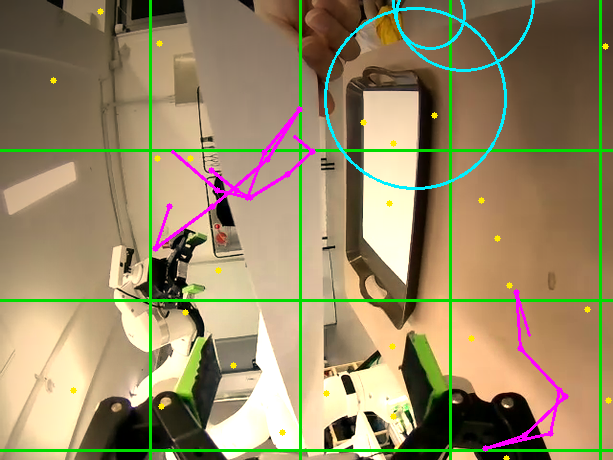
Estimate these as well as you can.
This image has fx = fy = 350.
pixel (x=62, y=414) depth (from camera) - 184 cm
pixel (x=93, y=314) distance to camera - 279 cm
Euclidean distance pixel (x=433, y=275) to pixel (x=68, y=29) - 356 cm
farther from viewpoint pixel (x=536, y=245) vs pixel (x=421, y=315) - pixel (x=421, y=315)
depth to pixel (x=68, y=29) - 217 cm
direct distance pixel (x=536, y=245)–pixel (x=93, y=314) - 346 cm
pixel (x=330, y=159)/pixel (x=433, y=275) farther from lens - pixel (x=330, y=159)
